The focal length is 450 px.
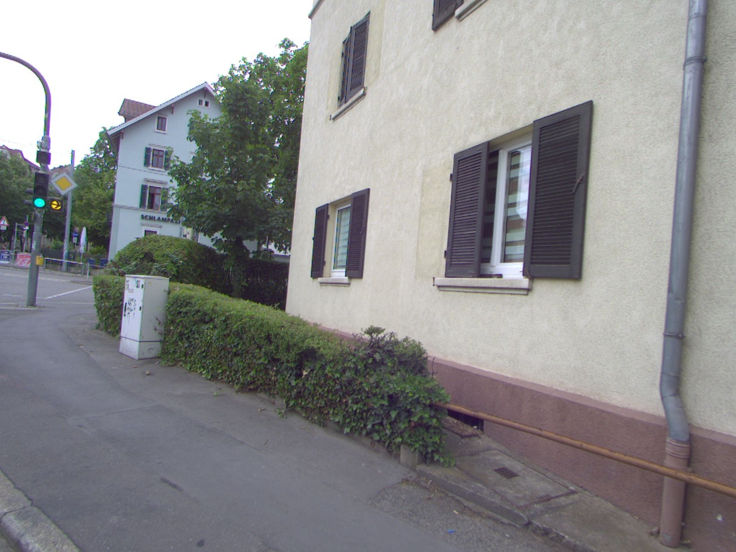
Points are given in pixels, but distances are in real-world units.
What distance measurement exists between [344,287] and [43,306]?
29.2 ft

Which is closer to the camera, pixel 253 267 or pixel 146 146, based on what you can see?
pixel 253 267

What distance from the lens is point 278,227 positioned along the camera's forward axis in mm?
11191

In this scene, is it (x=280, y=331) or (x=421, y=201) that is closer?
(x=280, y=331)

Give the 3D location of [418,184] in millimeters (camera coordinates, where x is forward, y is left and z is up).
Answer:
(5627, -627, 1090)

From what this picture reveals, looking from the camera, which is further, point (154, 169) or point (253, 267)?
point (154, 169)

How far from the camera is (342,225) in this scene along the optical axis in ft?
27.6

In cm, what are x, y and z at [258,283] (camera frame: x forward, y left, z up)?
(1304, 309, -19)

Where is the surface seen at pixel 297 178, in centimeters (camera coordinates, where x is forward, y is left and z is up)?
(1240, 188, 252)

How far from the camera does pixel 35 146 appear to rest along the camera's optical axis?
36.3 feet

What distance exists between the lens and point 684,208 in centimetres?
257

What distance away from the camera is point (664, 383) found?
2.72 meters

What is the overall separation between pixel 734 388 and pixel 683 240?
833 millimetres

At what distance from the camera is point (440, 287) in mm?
4990

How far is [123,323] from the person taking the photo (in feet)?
22.6

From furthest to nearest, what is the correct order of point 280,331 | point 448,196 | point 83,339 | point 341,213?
point 341,213 → point 83,339 → point 448,196 → point 280,331

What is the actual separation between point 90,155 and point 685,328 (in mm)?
71493

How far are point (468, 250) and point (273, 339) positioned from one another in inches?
85.1

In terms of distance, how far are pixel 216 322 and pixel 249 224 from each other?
7.21 metres

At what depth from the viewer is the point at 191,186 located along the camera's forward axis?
1151 cm

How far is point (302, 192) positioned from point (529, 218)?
6783 mm

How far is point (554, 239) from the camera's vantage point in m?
3.49

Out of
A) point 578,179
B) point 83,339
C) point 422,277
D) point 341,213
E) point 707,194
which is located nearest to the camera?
point 707,194
